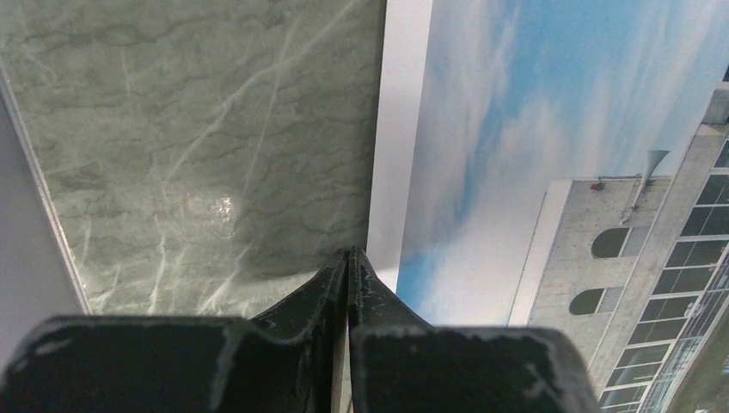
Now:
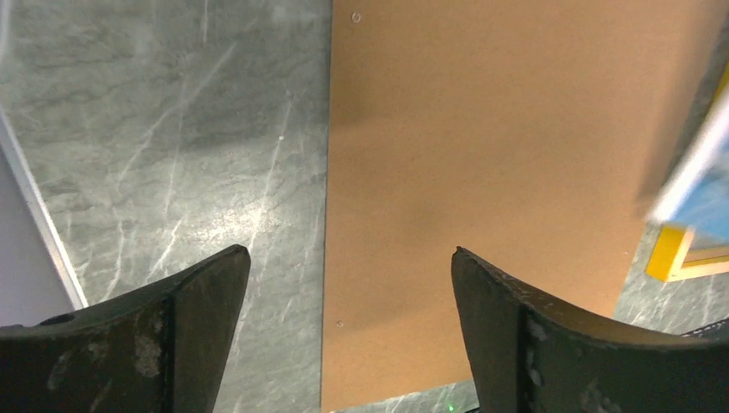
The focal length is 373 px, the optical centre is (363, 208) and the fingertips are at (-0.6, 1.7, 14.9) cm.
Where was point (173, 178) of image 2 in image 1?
[249, 181]
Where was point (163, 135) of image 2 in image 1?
[244, 113]
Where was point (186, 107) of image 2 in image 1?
[285, 72]
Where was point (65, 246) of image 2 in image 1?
[79, 266]
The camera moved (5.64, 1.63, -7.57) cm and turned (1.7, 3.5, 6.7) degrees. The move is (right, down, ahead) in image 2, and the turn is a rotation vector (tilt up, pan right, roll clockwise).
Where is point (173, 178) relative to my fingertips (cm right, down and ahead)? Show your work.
Match in image 1: (249, 181)
Lens distortion: small
Corrected for the turn = (249, 181) rotated by (-1.7, -3.5, -6.7) degrees = (222, 207)
Shift in x = 222 - 173 = 49 px
Pixels from centre = 222 - 363 = -141 px
Depth = (focal length * move right - pixels from centre * move ahead) / shift = (373 * 5.64 - (-141) * (-7.57)) / 49 = (2103.72 - 1067.37) / 49 = 1036.35 / 49 = 21.1 cm
Right of the camera = (x - centre x) * depth / focal length = (173 - 363) * 21.1 / 373 = -10.7 cm
Down from the camera = (y - centre y) * depth / focal length = (178 - 208) * 21.1 / 373 = -1.7 cm
Offset = (right, down, depth) - fingertips = (-10.7, -1.7, 21.1) - (-0.6, 1.7, 14.9) = (-10.1, -3.4, 6.2) cm
Between the fingers? no
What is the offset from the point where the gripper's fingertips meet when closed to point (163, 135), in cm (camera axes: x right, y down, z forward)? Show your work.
Match in image 1: (244, 113)
Lens distortion: small
Corrected for the turn = (244, 113) rotated by (-1.7, -3.5, -6.7) degrees = (209, 139)
Shift in x = 209 - 163 = 46 px
Pixels from centre = 209 - 363 = -154 px
Depth = (focal length * move right - pixels from centre * move ahead) / shift = (373 * 5.64 - (-154) * (-7.57)) / 46 = (2103.72 - 1165.78) / 46 = 937.94 / 46 = 20.4 cm
Right of the camera = (x - centre x) * depth / focal length = (163 - 363) * 20.4 / 373 = -10.9 cm
Down from the camera = (y - centre y) * depth / focal length = (135 - 208) * 20.4 / 373 = -4.0 cm
Offset = (right, down, depth) - fingertips = (-10.9, -4.0, 20.4) - (-0.6, 1.7, 14.9) = (-10.3, -5.7, 5.5) cm
Between the fingers? no
